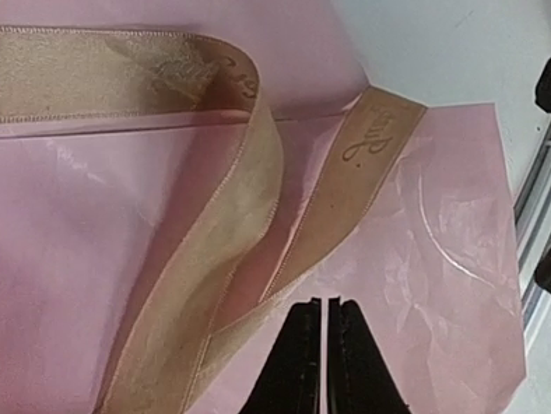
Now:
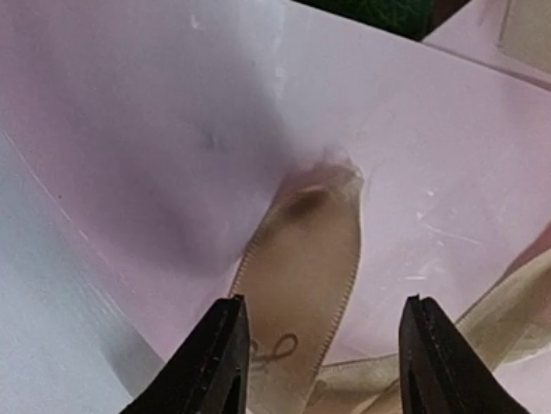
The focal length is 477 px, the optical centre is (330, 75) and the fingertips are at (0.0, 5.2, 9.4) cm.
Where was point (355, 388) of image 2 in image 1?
out of view
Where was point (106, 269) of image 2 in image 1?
out of view
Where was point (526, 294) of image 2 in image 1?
[180, 323]
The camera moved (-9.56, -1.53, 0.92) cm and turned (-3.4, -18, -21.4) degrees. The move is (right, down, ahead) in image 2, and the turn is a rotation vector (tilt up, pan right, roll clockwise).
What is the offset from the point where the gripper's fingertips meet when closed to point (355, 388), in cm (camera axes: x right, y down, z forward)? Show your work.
Match in image 1: out of view, so can't triangulate
Estimated depth: about 12.9 cm
Right of the camera: about 0.8 cm
Down from the camera: about 9.9 cm
From the fingertips = (right, down, depth) - fingertips = (0.8, 9.9, 12.9) - (0.0, 5.2, 9.4) = (0.8, 4.7, 3.5) cm
Between the fingers? no
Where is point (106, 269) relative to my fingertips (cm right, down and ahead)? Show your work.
Match in image 1: out of view, so can't triangulate
Estimated depth: about 10.3 cm
Right of the camera: about -5.6 cm
Down from the camera: about 4.8 cm
From the fingertips = (right, down, depth) - fingertips = (-5.6, 4.8, 10.3) - (0.0, 5.2, 9.4) = (-5.6, -0.4, 0.9) cm
Between the fingers? no
